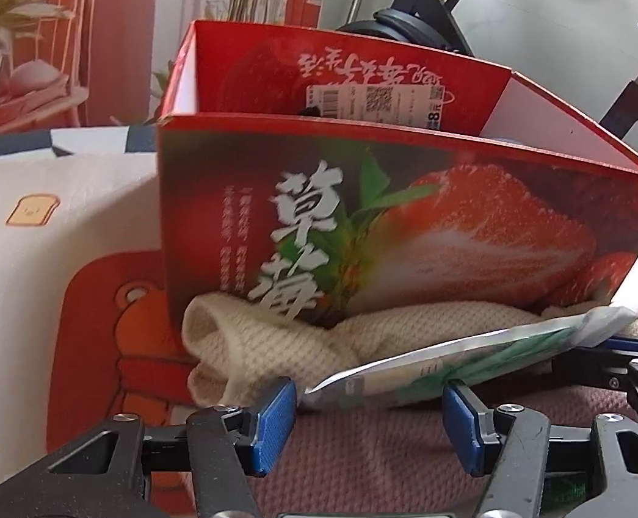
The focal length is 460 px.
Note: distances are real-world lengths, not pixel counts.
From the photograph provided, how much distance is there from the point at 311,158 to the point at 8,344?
0.199 metres

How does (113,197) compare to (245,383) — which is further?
(113,197)

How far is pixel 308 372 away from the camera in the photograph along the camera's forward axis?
6.95 inches

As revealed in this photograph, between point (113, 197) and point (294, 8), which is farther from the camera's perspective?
point (294, 8)

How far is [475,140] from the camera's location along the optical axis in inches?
7.32

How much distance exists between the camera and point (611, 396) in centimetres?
19.9

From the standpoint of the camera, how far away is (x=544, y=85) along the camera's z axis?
1080mm

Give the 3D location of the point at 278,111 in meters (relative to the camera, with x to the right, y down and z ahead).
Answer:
(-0.038, -0.129, 0.387)

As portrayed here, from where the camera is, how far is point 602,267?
10.34 inches

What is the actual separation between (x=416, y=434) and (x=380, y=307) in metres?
0.075

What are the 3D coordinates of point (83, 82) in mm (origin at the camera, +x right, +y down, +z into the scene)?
(-385, -285, 629)

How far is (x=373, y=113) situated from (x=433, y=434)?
0.304 metres

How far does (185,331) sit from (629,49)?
3.981ft

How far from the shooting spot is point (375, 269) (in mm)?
221

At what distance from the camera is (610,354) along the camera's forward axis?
0.573 ft

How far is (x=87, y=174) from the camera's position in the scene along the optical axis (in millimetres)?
365

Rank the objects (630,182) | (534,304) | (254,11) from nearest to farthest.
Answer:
(630,182) < (534,304) < (254,11)

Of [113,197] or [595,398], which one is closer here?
[595,398]

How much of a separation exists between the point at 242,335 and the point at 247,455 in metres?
0.083

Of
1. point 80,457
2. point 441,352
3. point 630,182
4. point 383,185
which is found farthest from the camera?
point 630,182

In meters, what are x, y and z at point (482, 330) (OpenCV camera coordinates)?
(0.081, 0.036, 0.215)

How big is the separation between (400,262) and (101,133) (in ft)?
1.260

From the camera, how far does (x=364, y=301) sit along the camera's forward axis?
9.19 inches
